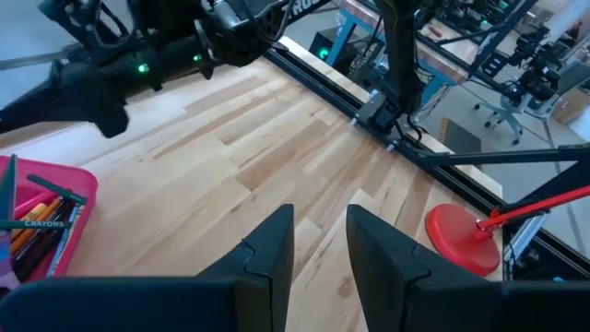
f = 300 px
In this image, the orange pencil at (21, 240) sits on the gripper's left.
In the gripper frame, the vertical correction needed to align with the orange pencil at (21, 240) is 11.4 cm down.
